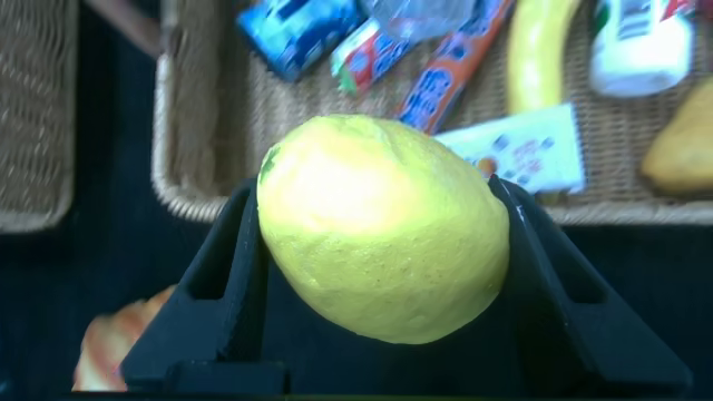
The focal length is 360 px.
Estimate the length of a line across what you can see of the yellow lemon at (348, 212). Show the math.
Real size ≈ 7.5 cm
Edges: (261, 169), (500, 289)
Size in pixels = √((500 − 261)² + (289 − 169)²) = 267 px
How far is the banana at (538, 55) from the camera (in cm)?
21.9
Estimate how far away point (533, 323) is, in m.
0.088
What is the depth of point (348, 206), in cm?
8.4
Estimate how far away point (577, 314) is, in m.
0.075
